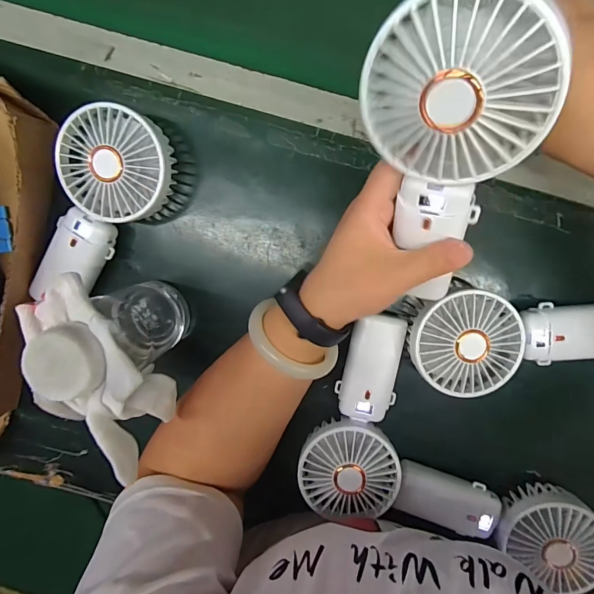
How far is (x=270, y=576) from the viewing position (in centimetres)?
23.9

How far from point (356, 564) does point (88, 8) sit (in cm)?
49.6

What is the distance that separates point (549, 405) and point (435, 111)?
0.428 meters

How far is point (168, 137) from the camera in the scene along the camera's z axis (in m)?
0.330

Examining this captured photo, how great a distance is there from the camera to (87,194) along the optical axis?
306 millimetres

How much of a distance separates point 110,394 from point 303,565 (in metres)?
0.158

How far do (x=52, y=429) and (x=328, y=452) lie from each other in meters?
0.270

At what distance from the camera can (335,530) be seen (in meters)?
0.263

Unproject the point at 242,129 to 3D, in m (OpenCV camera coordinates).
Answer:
(-0.046, -0.142, 0.328)

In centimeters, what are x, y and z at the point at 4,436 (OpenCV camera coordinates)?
(-28.3, 13.5, 37.8)

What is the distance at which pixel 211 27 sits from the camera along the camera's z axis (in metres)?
0.382

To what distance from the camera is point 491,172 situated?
19.5 centimetres

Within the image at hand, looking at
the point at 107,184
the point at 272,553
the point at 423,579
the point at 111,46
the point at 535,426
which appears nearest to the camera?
the point at 423,579

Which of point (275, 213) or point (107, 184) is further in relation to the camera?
point (275, 213)

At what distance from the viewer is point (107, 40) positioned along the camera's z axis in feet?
1.087

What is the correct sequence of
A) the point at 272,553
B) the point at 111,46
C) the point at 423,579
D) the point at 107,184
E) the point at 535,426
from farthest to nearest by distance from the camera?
the point at 535,426
the point at 111,46
the point at 107,184
the point at 272,553
the point at 423,579

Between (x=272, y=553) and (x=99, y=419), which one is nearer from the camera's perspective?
(x=99, y=419)

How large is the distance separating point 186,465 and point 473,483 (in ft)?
0.838

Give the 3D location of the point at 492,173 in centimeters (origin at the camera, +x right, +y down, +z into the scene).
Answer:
(9.9, -6.3, 19.5)

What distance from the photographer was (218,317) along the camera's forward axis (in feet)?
1.277

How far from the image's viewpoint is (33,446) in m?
0.387

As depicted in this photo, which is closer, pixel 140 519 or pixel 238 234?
pixel 140 519

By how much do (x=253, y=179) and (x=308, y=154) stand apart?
51 millimetres
